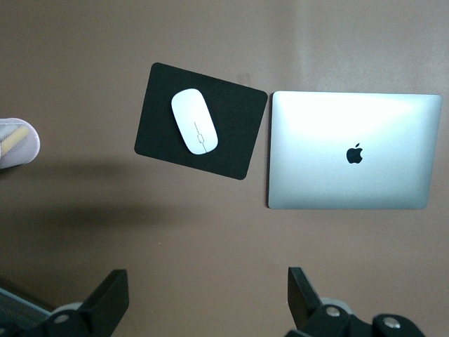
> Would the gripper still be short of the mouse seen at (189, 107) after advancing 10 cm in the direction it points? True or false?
true
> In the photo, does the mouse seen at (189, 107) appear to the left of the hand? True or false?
true
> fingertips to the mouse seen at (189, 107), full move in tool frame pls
left by 5.2 cm / up by 14.4 cm / forward by 30.5 cm
